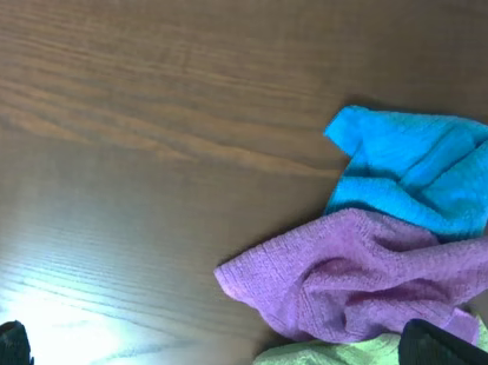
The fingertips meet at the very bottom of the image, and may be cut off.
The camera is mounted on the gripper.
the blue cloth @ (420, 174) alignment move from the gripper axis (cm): 20.0 to the right, 4.9 down
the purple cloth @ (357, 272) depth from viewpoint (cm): 34.1
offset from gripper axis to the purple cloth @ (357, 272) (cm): 13.2 to the right, 12.1 down
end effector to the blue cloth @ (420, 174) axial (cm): 27.4
